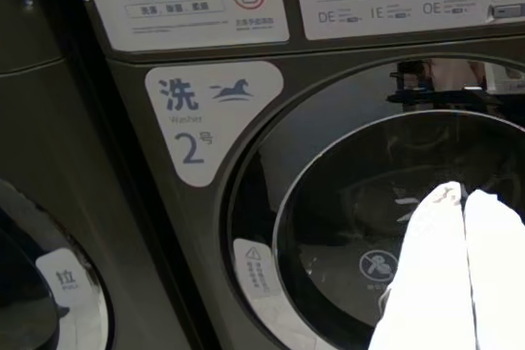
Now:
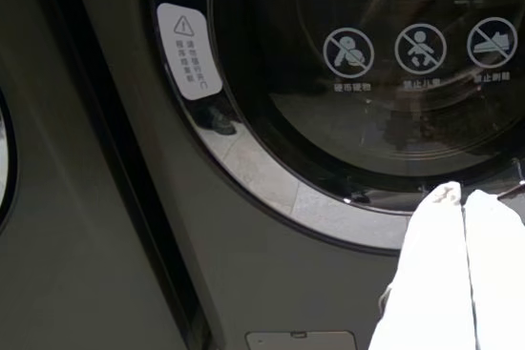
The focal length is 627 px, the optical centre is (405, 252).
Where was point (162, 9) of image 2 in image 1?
[237, 242]
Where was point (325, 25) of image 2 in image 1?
[360, 248]
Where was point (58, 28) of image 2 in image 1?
[153, 243]
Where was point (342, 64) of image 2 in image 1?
[373, 272]
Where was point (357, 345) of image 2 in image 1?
out of view
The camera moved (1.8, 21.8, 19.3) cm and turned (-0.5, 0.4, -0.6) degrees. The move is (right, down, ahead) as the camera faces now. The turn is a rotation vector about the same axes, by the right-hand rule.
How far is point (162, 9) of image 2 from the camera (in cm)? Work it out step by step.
Same point in image 1: (237, 242)
Lens distortion: small
Corrected for the turn = (237, 242) rotated by (0.5, -0.4, 0.6) degrees = (232, 235)
Disparity in y = 235 - 9 = 226 px
Pixels from centre = 235 - 252 = -17 px
Depth = (focal length · move down - pixels from centre · move ahead) / disparity = (627 · 21.8 - (-17) · 19.3) / 226 = (13668.6 - (-328.1)) / 226 = 13996.7 / 226 = 61.9 cm
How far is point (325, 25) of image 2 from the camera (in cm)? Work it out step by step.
Same point in image 1: (360, 248)
Lens distortion: small
Corrected for the turn = (360, 248) rotated by (0.5, -0.4, 0.6) degrees = (356, 242)
Disparity in y = 242 - 25 = 217 px
Pixels from centre = 242 - 252 = -10 px
Depth = (focal length · move down - pixels from centre · move ahead) / disparity = (627 · 21.8 - (-10) · 19.3) / 217 = (13668.6 - (-193)) / 217 = 13861.6 / 217 = 63.9 cm
